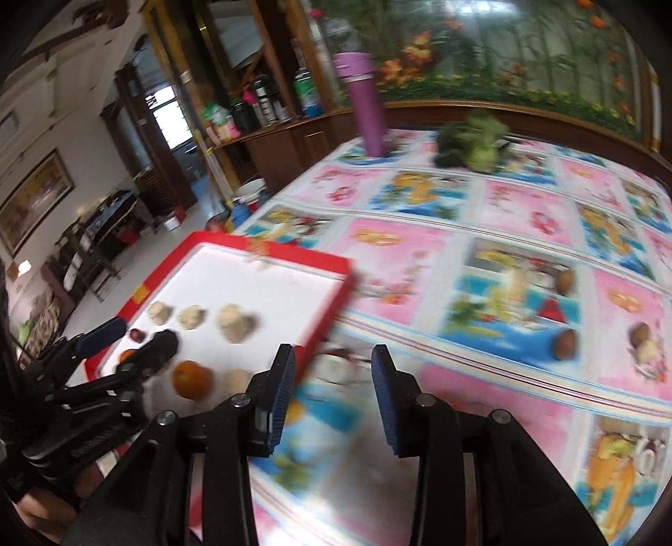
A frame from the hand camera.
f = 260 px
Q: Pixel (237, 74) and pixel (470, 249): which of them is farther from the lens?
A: pixel (237, 74)
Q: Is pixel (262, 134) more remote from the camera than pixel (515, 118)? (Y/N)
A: Y
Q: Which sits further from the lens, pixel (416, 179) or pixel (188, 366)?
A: pixel (416, 179)
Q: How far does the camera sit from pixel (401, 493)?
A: 4.3 in
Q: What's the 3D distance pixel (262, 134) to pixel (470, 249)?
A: 59.7 in
